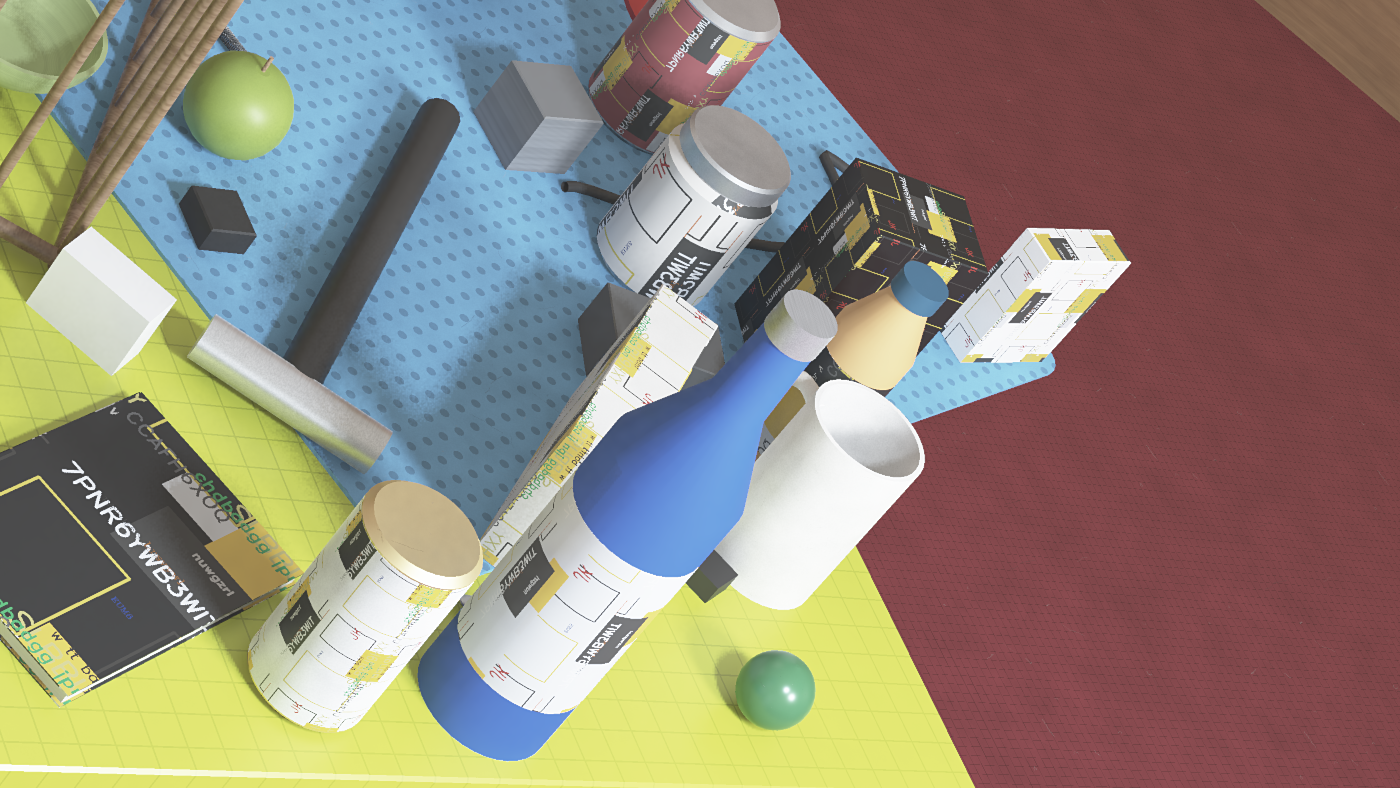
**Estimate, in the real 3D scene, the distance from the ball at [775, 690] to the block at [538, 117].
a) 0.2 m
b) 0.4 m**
b)

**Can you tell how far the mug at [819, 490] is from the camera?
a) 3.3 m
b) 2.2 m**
b)

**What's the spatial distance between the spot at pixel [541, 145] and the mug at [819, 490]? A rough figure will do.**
0.3 m

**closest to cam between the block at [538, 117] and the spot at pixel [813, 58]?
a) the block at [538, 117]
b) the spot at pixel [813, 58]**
a)

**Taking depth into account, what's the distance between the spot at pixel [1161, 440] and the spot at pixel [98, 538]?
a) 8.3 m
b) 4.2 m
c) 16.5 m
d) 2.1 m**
d)

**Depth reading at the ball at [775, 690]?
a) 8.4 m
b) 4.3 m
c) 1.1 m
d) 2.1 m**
d)

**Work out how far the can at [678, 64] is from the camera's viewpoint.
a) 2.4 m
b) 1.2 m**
a)

